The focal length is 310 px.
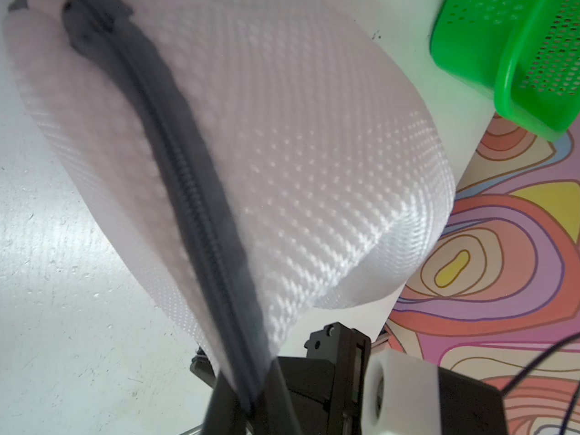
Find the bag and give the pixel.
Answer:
(283, 137)

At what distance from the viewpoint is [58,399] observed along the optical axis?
24.2 cm

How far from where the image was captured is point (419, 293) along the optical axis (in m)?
0.76

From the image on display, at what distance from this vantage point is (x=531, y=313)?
62.3cm

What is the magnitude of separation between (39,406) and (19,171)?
0.19m

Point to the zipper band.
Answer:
[170, 152]

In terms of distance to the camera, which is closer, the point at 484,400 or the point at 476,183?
the point at 484,400

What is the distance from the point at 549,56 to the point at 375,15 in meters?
0.43

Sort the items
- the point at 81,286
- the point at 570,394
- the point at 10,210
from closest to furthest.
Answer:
the point at 10,210, the point at 81,286, the point at 570,394

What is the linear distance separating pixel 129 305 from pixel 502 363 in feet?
2.26

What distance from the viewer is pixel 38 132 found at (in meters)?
0.15

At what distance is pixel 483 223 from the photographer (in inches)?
26.43

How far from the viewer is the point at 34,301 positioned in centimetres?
19.2

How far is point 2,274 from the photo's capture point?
0.561 feet

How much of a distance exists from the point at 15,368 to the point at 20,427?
6.3cm

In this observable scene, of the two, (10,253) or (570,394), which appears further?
(570,394)

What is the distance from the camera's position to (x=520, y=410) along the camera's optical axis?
0.64m

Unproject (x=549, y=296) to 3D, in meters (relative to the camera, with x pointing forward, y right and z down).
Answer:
(0.606, 0.444, 0.124)

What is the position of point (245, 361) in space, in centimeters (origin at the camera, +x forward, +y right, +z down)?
(6.8, -1.0, 2.9)
